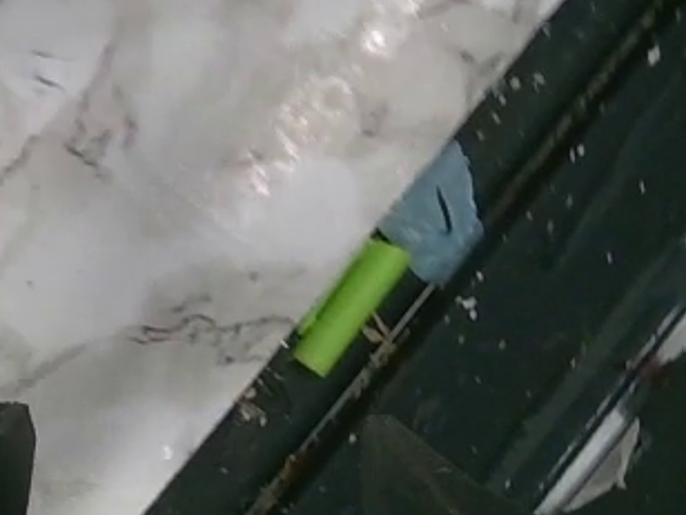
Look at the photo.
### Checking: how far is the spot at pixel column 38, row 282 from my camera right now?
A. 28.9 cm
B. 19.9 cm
B.

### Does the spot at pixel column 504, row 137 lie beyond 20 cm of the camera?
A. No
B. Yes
B.

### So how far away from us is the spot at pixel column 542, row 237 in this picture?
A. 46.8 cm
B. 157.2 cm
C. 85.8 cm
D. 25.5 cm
D.

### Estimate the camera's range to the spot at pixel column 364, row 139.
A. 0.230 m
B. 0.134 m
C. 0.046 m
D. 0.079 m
A.

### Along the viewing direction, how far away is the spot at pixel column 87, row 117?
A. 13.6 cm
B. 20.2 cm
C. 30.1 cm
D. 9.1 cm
B.

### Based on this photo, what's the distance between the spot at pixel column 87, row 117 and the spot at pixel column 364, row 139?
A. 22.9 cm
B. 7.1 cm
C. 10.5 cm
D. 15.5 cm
B.

